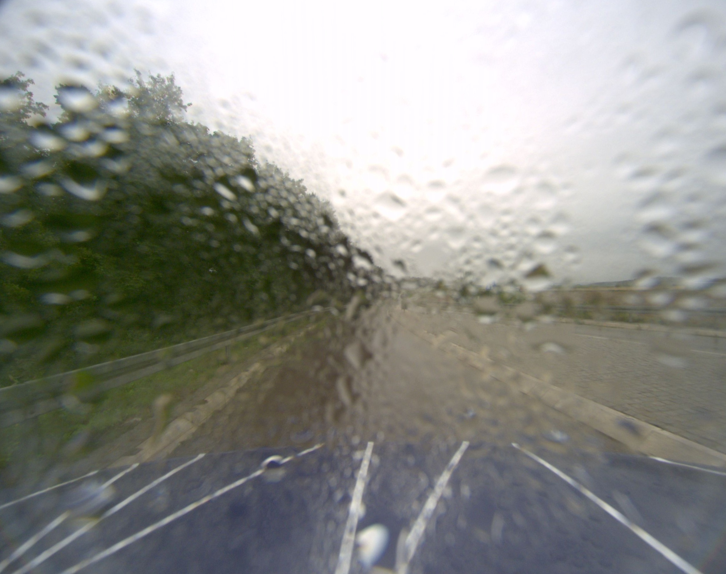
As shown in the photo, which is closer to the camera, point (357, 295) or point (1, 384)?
point (1, 384)

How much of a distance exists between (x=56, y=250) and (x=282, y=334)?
6941mm

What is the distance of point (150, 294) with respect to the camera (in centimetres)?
1071

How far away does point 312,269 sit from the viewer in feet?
101

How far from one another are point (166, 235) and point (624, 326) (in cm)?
1927

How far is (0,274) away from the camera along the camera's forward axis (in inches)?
248

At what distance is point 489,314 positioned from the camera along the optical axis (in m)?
21.0

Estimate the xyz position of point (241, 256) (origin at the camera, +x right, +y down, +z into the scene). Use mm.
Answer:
(-6954, -1717, 16514)

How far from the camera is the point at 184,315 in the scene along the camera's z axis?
11.8 m

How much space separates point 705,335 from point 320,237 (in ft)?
80.0

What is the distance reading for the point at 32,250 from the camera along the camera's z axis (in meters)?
6.76

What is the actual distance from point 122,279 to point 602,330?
1996cm

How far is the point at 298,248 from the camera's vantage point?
23.4 metres

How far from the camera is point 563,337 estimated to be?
835 cm

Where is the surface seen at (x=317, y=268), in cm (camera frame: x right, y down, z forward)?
(-497, -196, 3143)

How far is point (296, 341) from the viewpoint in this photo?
996cm

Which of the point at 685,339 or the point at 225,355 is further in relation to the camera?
the point at 685,339

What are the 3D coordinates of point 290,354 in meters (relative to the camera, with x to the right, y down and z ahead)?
(-2.19, 2.06, 8.56)

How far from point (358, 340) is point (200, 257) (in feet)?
29.3

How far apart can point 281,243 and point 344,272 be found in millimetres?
22642

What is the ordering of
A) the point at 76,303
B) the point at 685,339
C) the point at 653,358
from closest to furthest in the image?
the point at 653,358, the point at 76,303, the point at 685,339

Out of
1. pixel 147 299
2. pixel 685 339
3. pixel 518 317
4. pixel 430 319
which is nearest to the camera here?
pixel 685 339

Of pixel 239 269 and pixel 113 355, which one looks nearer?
pixel 113 355
